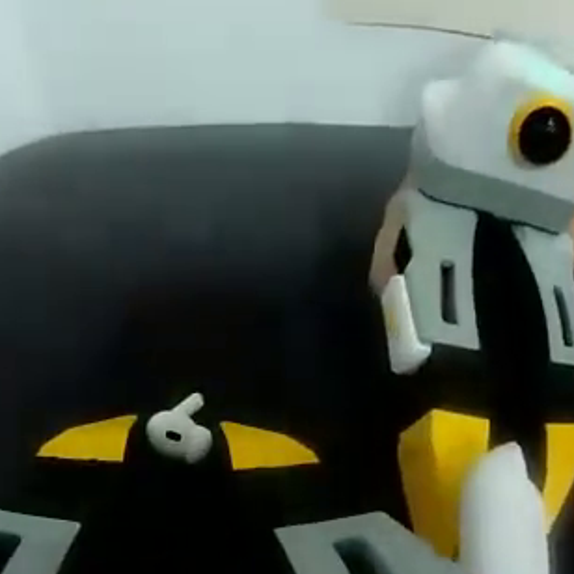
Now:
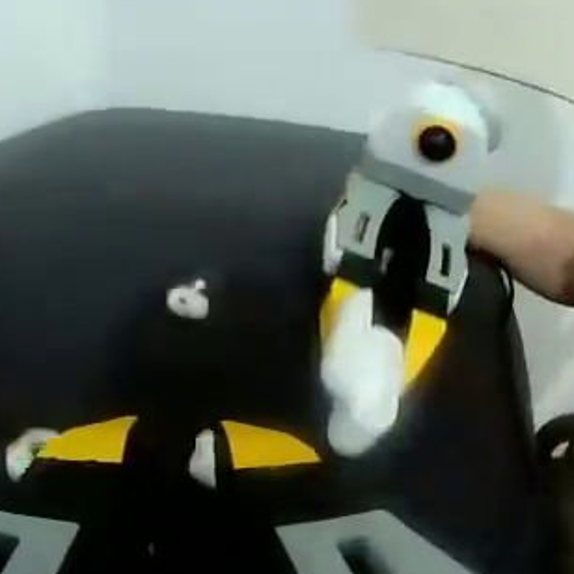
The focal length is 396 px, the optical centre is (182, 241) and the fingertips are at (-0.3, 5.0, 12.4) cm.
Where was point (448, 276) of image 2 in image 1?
[573, 344]
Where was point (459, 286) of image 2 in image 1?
out of view
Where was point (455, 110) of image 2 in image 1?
[561, 82]
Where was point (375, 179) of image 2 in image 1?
[439, 198]
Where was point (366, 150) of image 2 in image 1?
[421, 153]
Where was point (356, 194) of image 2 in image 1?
[422, 229]
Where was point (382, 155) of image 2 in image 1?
[457, 160]
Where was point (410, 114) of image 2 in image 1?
[504, 94]
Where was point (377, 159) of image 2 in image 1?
[447, 166]
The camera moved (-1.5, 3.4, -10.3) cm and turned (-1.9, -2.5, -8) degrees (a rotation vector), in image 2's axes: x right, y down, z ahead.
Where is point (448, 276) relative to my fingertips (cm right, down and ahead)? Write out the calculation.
Same point in image 1: (573, 344)
Lens distortion: too large to triangulate
Depth ~ 18.0 cm
Right of the camera ~ 14.5 cm
Down from the camera ~ 1.9 cm
Offset = (right, down, depth) - fingertips = (14.5, 1.9, 18.0) - (-0.3, 5.0, 12.4) = (14.8, -3.1, 5.6) cm
Is that point where the fingertips would close? no
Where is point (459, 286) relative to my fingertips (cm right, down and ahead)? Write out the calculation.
Same point in image 1: out of view, so can't triangulate
Depth ~ 17.6 cm
Right of the camera ~ 15.0 cm
Down from the camera ~ 2.4 cm
Offset = (right, down, depth) - fingertips = (15.0, 2.4, 17.6) - (-0.3, 5.0, 12.4) = (15.3, -2.6, 5.2) cm
Is that point where the fingertips would close? no
